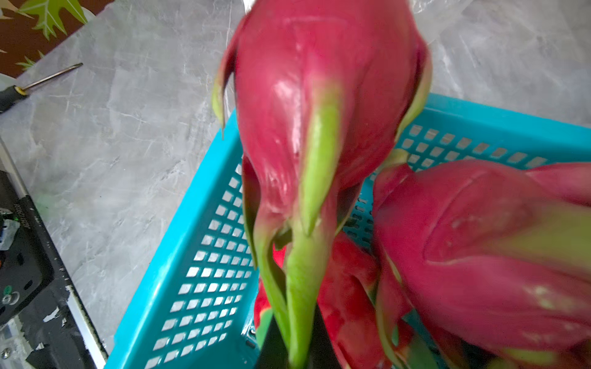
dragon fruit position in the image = column 319, row 95
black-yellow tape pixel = Black-yellow tape not found.
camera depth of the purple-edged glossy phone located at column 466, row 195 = Not in the image.
